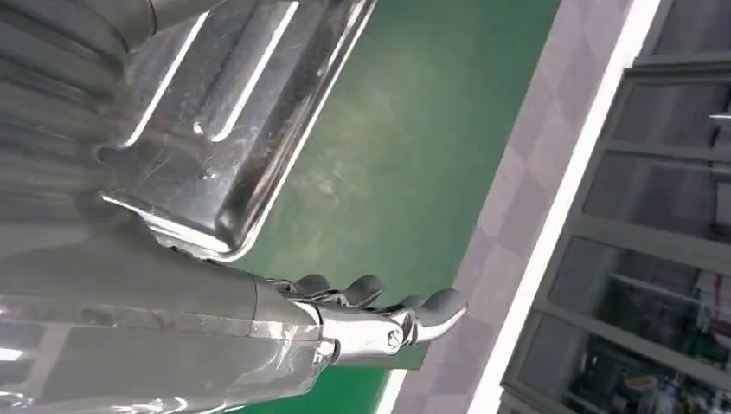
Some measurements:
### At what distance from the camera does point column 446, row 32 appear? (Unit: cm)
about 46.1 cm

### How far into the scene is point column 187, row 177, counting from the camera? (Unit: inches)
about 9.1 in

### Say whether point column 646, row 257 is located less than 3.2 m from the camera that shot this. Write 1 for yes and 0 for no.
1

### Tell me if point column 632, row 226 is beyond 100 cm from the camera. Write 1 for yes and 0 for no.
1

